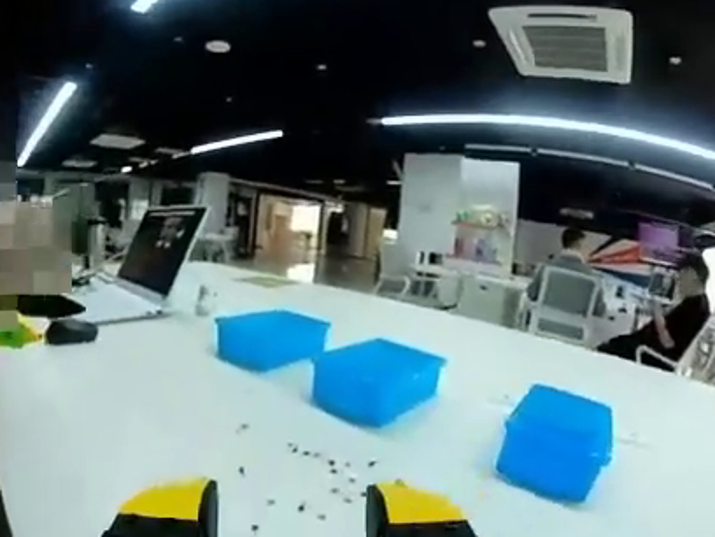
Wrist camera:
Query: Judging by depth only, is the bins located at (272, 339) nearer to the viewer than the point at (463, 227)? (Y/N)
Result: Y.
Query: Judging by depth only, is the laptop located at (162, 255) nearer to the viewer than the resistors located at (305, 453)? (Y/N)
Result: N.
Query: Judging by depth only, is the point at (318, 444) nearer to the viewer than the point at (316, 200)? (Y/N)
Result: Y.
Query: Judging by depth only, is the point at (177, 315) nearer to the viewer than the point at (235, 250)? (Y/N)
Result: Y.
